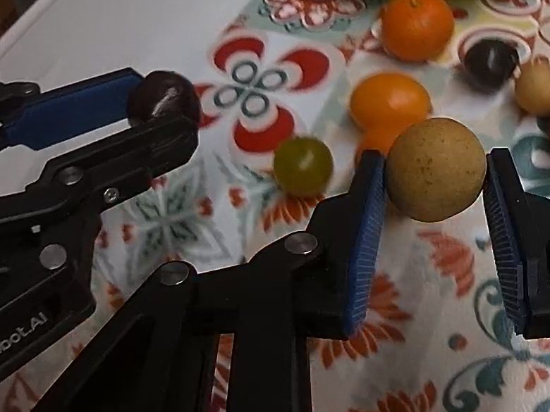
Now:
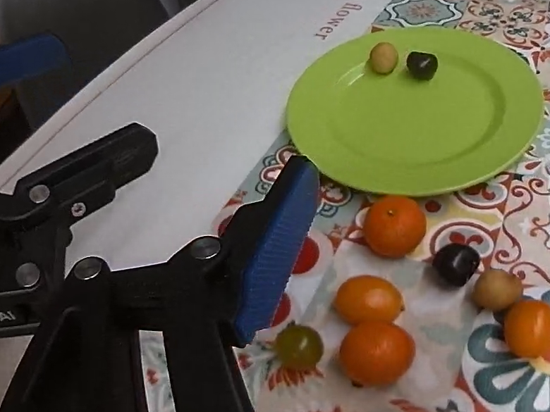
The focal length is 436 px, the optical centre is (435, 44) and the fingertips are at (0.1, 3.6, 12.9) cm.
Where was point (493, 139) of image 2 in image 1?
out of view
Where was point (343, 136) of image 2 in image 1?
out of view
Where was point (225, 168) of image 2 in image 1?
out of view
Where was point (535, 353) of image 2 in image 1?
out of view
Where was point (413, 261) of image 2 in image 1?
[439, 68]
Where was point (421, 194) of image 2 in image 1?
out of view
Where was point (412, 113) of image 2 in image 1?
out of view
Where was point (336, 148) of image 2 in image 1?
out of view
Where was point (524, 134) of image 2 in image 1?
out of view
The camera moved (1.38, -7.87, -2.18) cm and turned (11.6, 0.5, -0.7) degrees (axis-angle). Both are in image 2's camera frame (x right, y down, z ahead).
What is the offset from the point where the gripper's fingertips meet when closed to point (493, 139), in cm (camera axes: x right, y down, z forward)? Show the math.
In image 1: out of view, so can't triangulate
Depth ≈ 33.0 cm
Right of the camera ≈ 4.5 cm
Down from the camera ≈ 7.3 cm
Offset = (right, down, depth) - fingertips = (4.5, 7.3, 33.0) - (0.1, 3.6, 12.9) = (4.4, 3.7, 20.1) cm
Is that point where the fingertips would close? no
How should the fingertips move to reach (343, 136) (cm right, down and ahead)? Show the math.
In image 1: out of view, so can't triangulate
Depth ≈ 34.7 cm
Right of the camera ≈ -7.5 cm
Down from the camera ≈ 7.5 cm
Offset = (right, down, depth) - fingertips = (-7.5, 7.5, 34.7) - (0.1, 3.6, 12.9) = (-7.6, 3.9, 21.8) cm
Is that point where the fingertips would close? no
